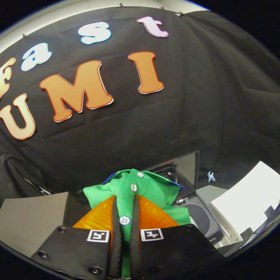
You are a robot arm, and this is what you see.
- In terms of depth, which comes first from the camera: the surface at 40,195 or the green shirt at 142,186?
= green shirt at 142,186
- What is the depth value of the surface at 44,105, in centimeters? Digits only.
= 58.0
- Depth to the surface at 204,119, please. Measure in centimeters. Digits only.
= 84.2
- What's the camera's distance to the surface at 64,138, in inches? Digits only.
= 27.8
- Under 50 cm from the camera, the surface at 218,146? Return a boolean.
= False
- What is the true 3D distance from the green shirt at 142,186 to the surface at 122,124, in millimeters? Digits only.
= 631
